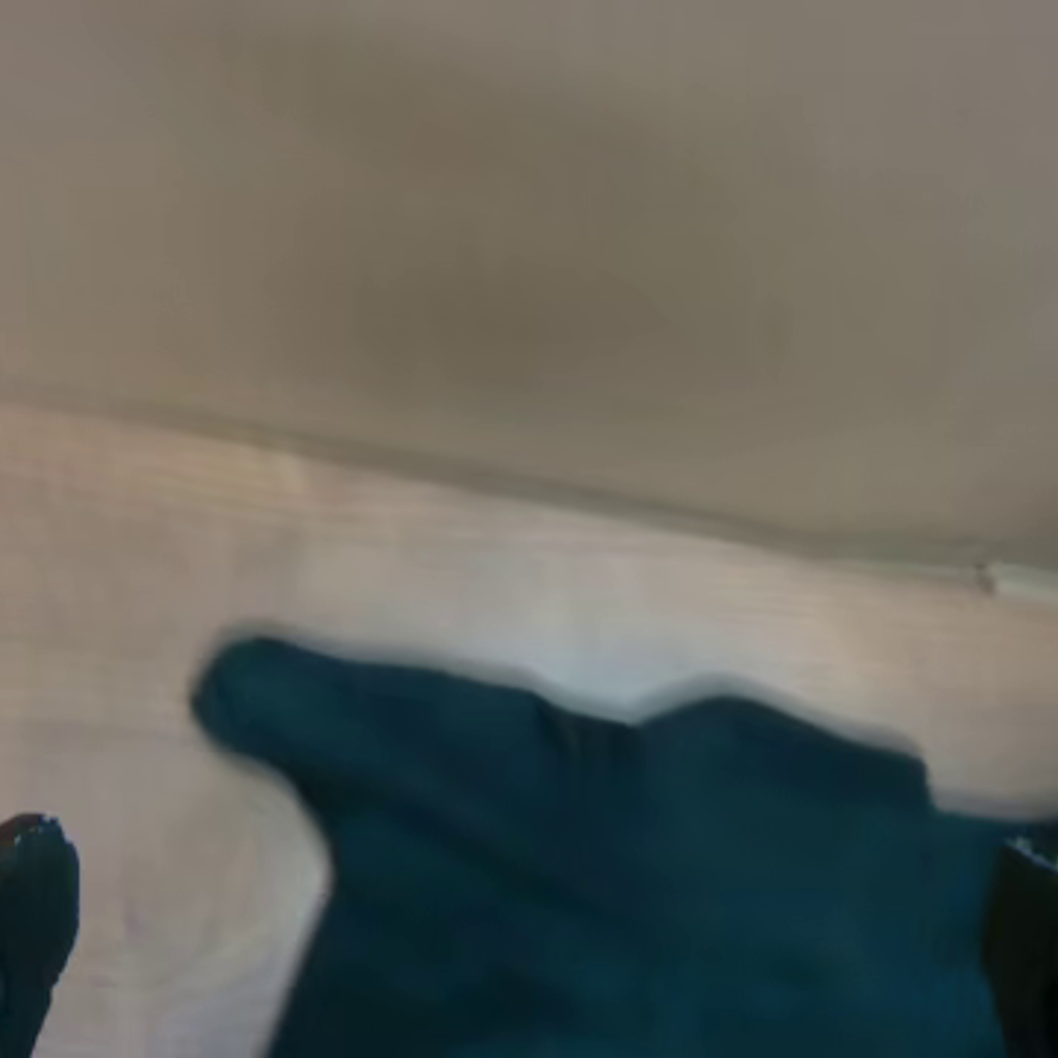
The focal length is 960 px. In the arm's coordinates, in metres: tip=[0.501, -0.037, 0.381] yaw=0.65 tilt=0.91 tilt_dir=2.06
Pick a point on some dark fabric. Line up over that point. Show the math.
Dark fabric: at (686, 883)
Spot straight below the gripper: (361, 955)
Gap right in the image: about 0.154 m
Gap up in the image: about 0.034 m
Image right, in the arm's axes = (cos(yaw), sin(yaw)) = (cos(0.65), sin(0.65)) = (0.796, 0.605)
Image up, in the arm's axes = (-sin(yaw), cos(yaw)) = (-0.605, 0.796)
Move = gap right * image right + gap up * image up = 0.154 * (0.796, 0.605) + 0.034 * (-0.605, 0.796) = (0.102, 0.120) m
New position = tip + move = (0.501, -0.037) + (0.102, 0.120) = (0.603, 0.083) m
Length of the move = sqrt(0.102^2 + 0.120^2) = 0.157 m
Lined up to begin with (within 0.02 m)? 0.157 >= 0.02, so no
